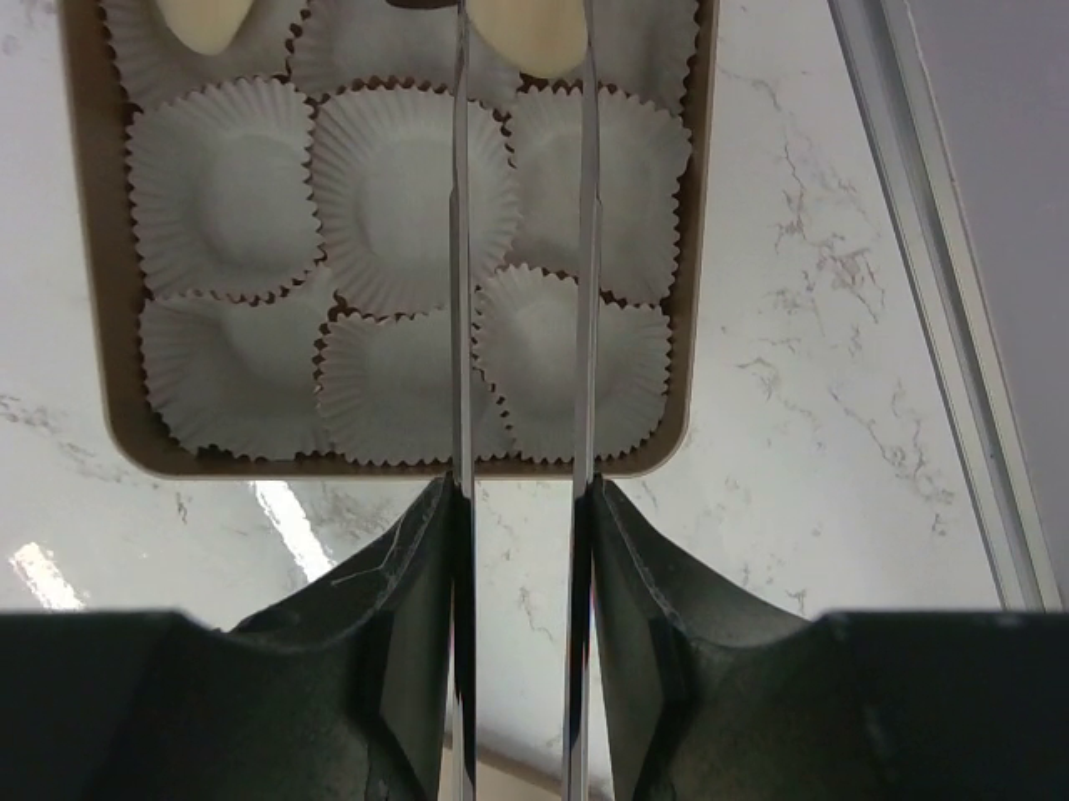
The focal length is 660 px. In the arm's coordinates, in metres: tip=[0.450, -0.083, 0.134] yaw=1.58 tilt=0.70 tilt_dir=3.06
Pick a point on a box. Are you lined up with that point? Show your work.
Box: at (102, 112)
Going straight down, the gripper lands at: (506, 422)
Error right in the image ~ -0.121 m
Error up in the image ~ 0.099 m
Image right, in the arm's axes = (cos(yaw), sin(yaw)) = (cos(1.58), sin(1.58)) = (-0.009, 1.000)
Image up, in the arm's axes = (-sin(yaw), cos(yaw)) = (-1.000, -0.009)
Move = error right * image right + error up * image up = -0.121 * (-0.009, 1.000) + 0.099 * (-1.000, -0.009) = (-0.098, -0.122) m
Goal = tip + move = (0.450, -0.083) + (-0.098, -0.122) = (0.352, -0.205) m
Length of the move = sqrt((-0.098)**2 + (-0.122)**2) = 0.156 m
Lined up (within 0.02 m)? 0.156 >= 0.02, so no
